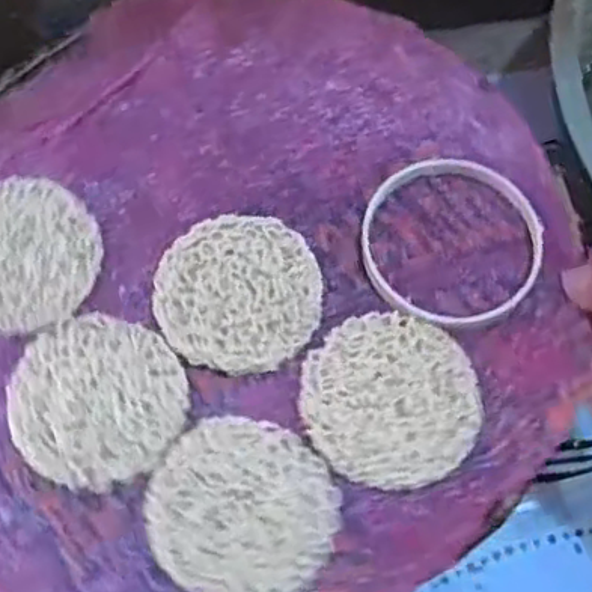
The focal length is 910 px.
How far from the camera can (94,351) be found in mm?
430

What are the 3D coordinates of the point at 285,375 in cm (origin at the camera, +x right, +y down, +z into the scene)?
(-0.5, 3.8, 43.2)

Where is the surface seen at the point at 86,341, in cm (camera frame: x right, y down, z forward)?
(-9.9, 2.1, 43.3)

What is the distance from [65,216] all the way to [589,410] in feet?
1.25

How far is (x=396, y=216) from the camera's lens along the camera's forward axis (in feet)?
1.54

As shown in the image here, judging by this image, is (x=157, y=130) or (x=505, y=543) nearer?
(x=157, y=130)

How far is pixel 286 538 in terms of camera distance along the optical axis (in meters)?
0.39

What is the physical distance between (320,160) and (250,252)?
0.224ft

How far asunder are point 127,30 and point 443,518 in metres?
0.31

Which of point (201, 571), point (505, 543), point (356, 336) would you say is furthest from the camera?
point (505, 543)

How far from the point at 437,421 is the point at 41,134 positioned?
25.6 cm

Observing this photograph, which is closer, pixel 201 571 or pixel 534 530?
pixel 201 571

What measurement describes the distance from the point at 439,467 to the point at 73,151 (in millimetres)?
250

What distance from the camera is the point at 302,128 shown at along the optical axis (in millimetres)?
488

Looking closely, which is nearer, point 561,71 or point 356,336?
point 356,336

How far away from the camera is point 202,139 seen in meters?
0.49

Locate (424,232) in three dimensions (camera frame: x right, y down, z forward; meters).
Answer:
(0.065, -0.032, 0.466)

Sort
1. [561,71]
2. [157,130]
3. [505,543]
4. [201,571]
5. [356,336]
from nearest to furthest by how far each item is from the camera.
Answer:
[201,571]
[356,336]
[157,130]
[561,71]
[505,543]

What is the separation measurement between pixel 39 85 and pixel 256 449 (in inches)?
9.32

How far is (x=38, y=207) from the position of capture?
460mm

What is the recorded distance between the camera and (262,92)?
0.49 metres

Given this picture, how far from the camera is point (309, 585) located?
38.6 cm

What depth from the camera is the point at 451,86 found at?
49.1 centimetres
